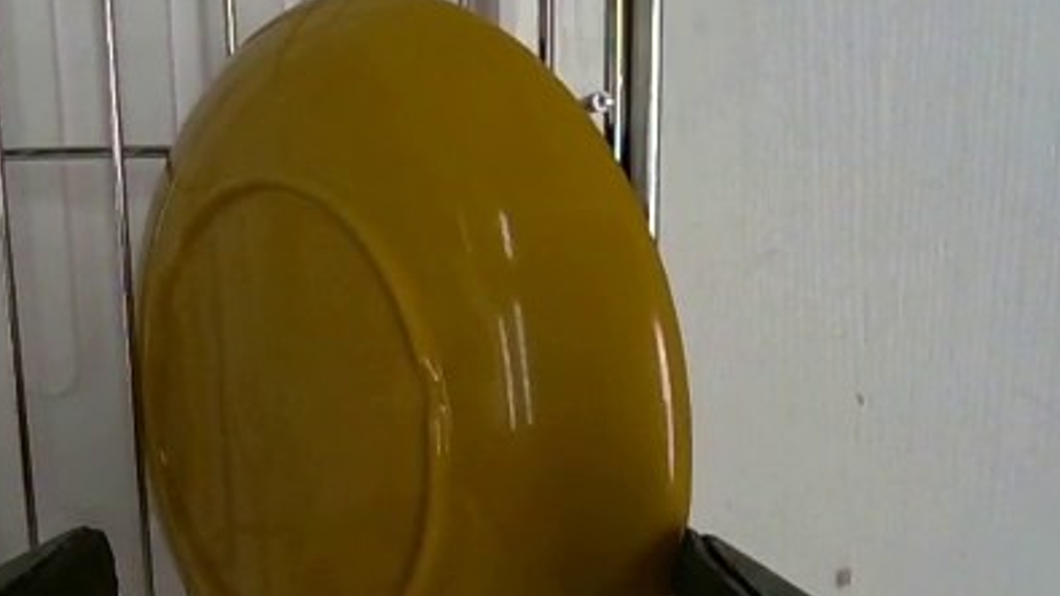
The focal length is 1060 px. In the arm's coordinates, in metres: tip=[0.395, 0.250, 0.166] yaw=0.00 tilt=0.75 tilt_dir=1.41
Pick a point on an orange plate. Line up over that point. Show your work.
Orange plate: at (414, 369)
Going straight down, the gripper lands at: (380, 529)
Offset right in the picture ≈ 0.005 m
Offset up in the picture ≈ 0.026 m
Picture right, in the arm's axes = (cos(yaw), sin(yaw)) = (cos(0.00), sin(0.00)) = (1.000, 0.000)
Picture up, in the arm's axes = (-sin(yaw), cos(yaw)) = (0.000, 1.000)
Move = offset right * picture right + offset up * picture up = 0.005 * (1.000, 0.000) + 0.026 * (0.000, 1.000) = (0.005, 0.026) m
Goal = tip + move = (0.395, 0.250) + (0.005, 0.026) = (0.400, 0.276) m
Distance to move = sqrt(0.005^2 + 0.026^2) = 0.026 m
Lined up to begin with (within 0.02 m)? 0.026 >= 0.02, so no
